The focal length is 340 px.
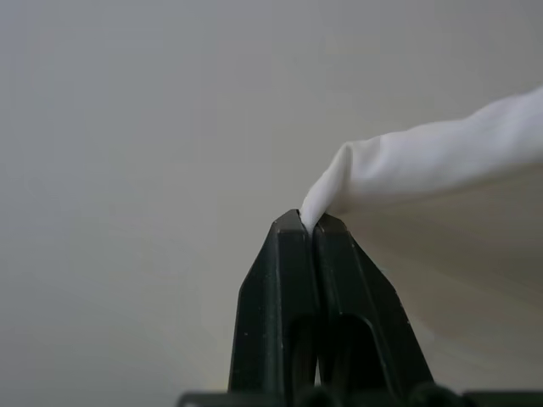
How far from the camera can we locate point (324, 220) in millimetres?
84

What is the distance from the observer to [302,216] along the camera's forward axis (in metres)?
0.088

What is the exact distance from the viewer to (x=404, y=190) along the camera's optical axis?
0.283 ft

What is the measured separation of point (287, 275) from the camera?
0.218 ft

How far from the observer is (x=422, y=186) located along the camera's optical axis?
0.280 feet

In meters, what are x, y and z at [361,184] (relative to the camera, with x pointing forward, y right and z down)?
(0.088, 0.023, -0.005)

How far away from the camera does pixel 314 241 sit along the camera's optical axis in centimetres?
7.7

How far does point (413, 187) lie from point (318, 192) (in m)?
0.024

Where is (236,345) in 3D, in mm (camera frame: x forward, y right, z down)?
(61, -6, 26)

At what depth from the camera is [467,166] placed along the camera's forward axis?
0.082 m

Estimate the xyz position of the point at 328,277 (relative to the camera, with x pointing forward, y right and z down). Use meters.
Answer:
(0.067, 0.011, 0.015)

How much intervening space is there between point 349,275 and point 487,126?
0.177 feet

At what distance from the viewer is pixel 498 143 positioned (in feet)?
0.267

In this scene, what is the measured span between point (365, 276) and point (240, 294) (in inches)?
1.02

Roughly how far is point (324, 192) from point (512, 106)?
2.01 inches

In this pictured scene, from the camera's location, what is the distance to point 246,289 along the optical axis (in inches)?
2.78
